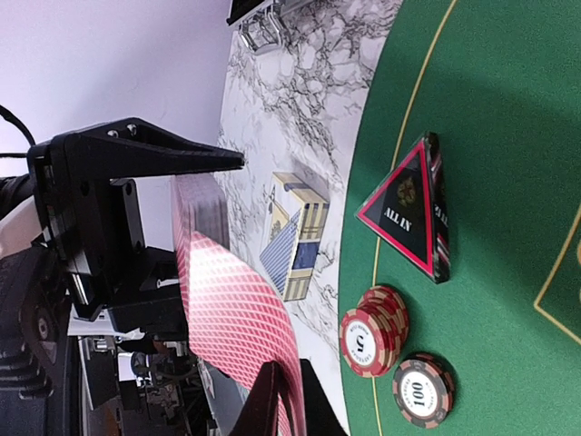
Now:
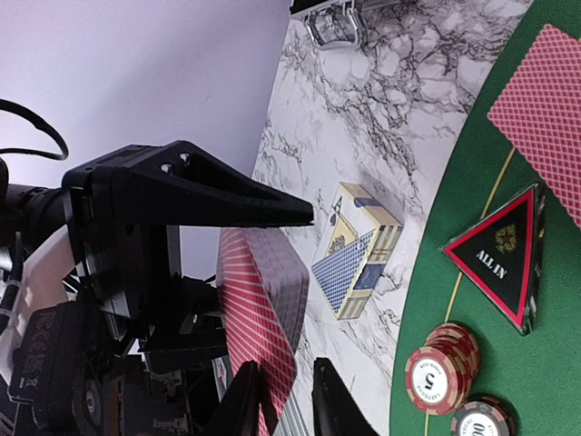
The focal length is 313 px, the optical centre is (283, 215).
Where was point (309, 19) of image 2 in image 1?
[242, 28]
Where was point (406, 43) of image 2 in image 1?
[319, 36]
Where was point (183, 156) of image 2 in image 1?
moved
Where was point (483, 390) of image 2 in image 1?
[416, 347]
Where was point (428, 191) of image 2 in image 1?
[345, 165]
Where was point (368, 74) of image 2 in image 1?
[292, 70]
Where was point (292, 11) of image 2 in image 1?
[229, 22]
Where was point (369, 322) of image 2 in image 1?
[315, 300]
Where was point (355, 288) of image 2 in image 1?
[294, 268]
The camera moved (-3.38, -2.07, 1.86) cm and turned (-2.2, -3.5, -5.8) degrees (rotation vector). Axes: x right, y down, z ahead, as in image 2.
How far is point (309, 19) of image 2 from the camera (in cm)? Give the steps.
Same point in image 1: (242, 28)
Lens distortion: too large to triangulate
Depth by eye ≈ 29.3 cm
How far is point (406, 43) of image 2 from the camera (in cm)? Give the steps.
Same point in image 1: (319, 36)
Lens distortion: too large to triangulate
Depth by eye ≈ 19.7 cm
